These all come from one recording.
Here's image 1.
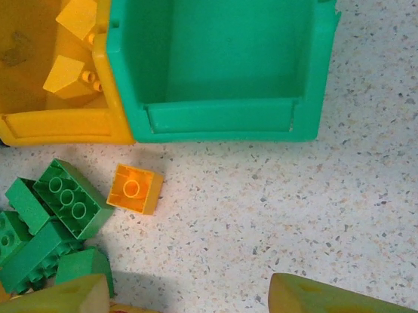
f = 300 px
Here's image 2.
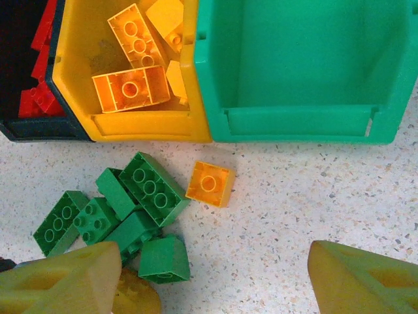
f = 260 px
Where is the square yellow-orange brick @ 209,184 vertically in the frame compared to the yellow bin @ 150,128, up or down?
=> down
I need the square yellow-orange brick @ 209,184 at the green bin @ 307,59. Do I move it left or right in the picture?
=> right
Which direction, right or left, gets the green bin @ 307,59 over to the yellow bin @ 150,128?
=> left
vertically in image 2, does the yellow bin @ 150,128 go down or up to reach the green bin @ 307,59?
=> up
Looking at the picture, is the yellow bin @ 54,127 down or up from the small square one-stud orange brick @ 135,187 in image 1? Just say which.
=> up
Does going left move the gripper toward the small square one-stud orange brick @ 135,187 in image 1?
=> yes
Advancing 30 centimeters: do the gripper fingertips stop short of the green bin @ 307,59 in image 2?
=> no
